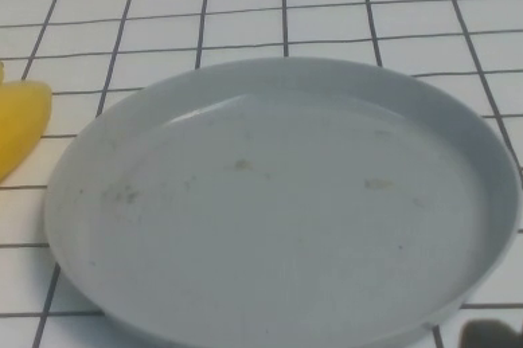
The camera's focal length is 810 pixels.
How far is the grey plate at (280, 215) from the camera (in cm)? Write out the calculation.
Real size ~ 18.8 cm
Edges: (45, 214), (518, 214)
Apparent size = 518 - 45 = 473 px
Distance = focal length * real size / apparent size = 810 * 18.8 / 473 = 32.2 cm
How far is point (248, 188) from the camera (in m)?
0.364
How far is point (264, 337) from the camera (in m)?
0.299
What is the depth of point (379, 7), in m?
0.482
